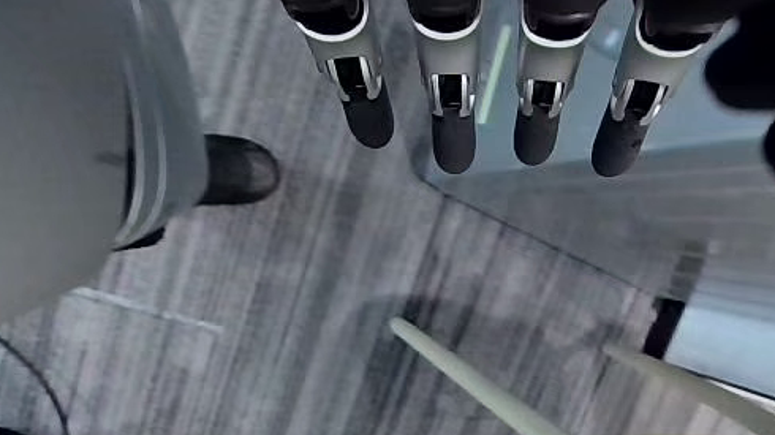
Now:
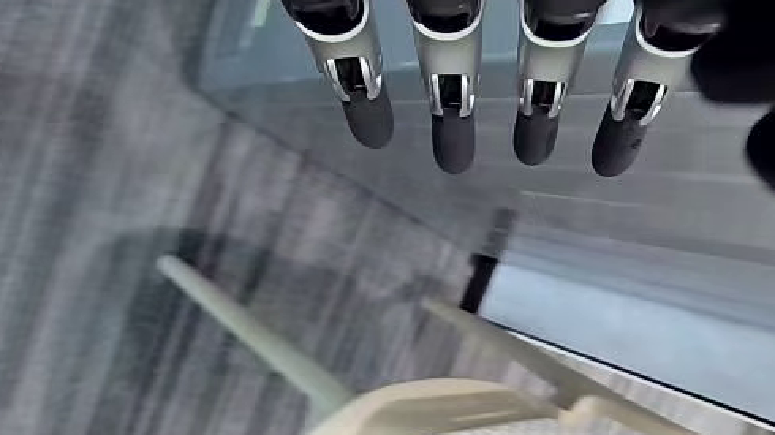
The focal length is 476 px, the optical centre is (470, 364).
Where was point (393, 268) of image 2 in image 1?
[577, 317]
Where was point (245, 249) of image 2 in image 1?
[454, 308]
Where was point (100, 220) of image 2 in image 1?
[351, 292]
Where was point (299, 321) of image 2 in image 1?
[493, 370]
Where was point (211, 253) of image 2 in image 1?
[427, 314]
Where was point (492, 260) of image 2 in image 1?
[679, 304]
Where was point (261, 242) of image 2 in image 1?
[466, 302]
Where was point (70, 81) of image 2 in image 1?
[334, 185]
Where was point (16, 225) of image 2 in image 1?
[296, 300]
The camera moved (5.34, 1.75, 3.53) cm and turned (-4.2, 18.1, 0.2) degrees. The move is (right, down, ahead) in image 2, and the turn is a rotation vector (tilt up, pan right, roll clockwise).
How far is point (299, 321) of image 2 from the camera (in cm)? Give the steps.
Same point in image 1: (493, 370)
Lens distortion: small
With the camera's turn undone = (493, 370) rotated by (4.2, -18.1, -0.2) degrees = (339, 335)
Parallax in x = 339 - 299 = 40 px
Pixels from centre = 339 - 470 = -131 px
Depth = (focal length × move right - pixels from centre × move ahead) / parallax = (476 × 5.34 - (-131) × 3.53) / 40 = (2541.84 - (-462.43)) / 40 = 3004.27 / 40 = 75.1 cm
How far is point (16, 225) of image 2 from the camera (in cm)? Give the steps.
Same point in image 1: (296, 300)
Lens distortion: small
With the camera's turn undone = (296, 300) rotated by (4.2, -18.1, -0.2) degrees = (91, 248)
Parallax in x = 91 - 16 = 75 px
Pixels from centre = 91 - 470 = -379 px
Depth = (focal length × move right - pixels from centre × move ahead) / parallax = (476 × 5.34 - (-379) × 3.53) / 75 = (2541.84 - (-1337.87)) / 75 = 3879.71 / 75 = 51.7 cm
